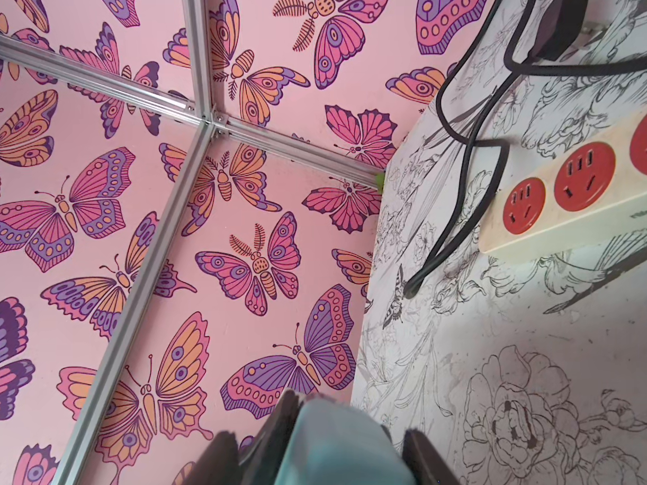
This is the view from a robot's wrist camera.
Estimate depth: the teal charger at (330, 477). Give it in centimetres. A rough figure will do.
7 cm
